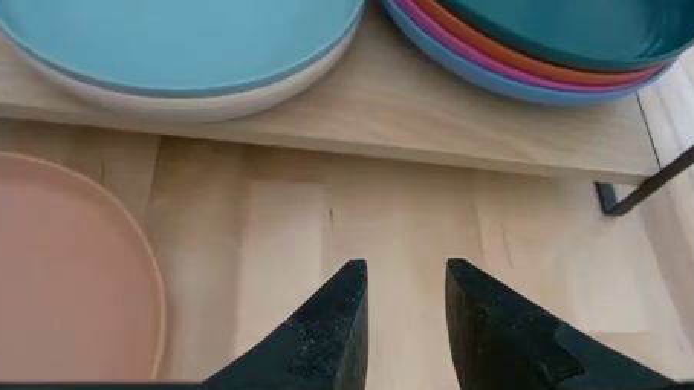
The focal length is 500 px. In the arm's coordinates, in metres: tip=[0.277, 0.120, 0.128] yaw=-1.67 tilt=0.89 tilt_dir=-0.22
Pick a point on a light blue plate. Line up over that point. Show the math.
Light blue plate: at (170, 5)
Going straight down, the gripper lands at: (343, 386)
Error right in the picture ≈ -0.103 m
Error up in the picture ≈ 0.179 m
Picture right, in the arm's axes = (cos(yaw), sin(yaw)) = (cos(-1.67), sin(-1.67)) = (-0.099, -0.995)
Picture up, in the arm's axes = (-sin(yaw), cos(yaw)) = (0.995, -0.099)
Move = error right × picture right + error up × picture up = -0.103 × (-0.099, -0.995) + 0.179 × (0.995, -0.099) = (0.188, 0.085) m
New position = tip + move = (0.277, 0.120) + (0.188, 0.085) = (0.465, 0.205) m
Length of the move = √(0.188² + 0.085²) = 0.206 m
Already lined up (within 0.02 m)? 0.206 ≥ 0.02, so no
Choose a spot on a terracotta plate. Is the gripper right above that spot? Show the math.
Terracotta plate: at (23, 289)
Going straight down, the gripper lands at: (343, 386)
Error right in the picture ≈ -0.148 m
Error up in the picture ≈ 0.035 m
Picture right, in the arm's axes = (cos(yaw), sin(yaw)) = (cos(-1.67), sin(-1.67)) = (-0.099, -0.995)
Picture up, in the arm's axes = (-sin(yaw), cos(yaw)) = (0.995, -0.099)
Move = error right × picture right + error up × picture up = -0.148 × (-0.099, -0.995) + 0.035 × (0.995, -0.099) = (0.049, 0.144) m
New position = tip + move = (0.277, 0.120) + (0.049, 0.144) = (0.326, 0.264) m
Length of the move = √(0.049² + 0.144²) = 0.152 m
Lined up (within 0.02 m)? 0.152 ≥ 0.02, so no
